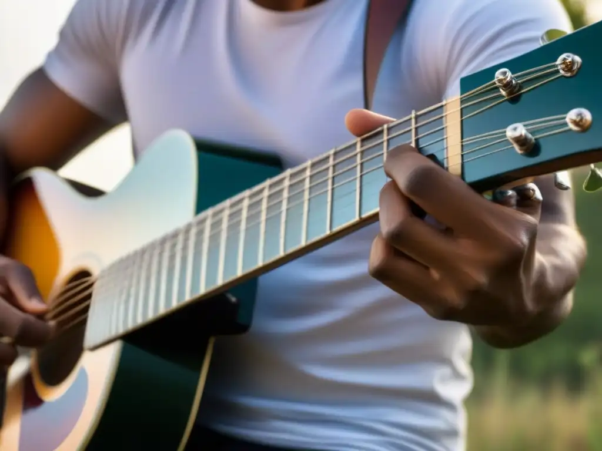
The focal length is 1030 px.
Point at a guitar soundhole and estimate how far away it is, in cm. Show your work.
Location: (67, 330)
Edges: (50, 384), (83, 271)
Span in the image = √((83 − 50)² + (384 − 271)²) = 118 px
Actual span ≈ 10.0 cm
Distance from the camera = focal length × actual span ÷ span in the image = 1030 × 10.0 ÷ 118 = 87.3 cm
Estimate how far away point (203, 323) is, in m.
0.754
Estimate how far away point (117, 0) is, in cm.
92.6
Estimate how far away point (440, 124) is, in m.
0.576
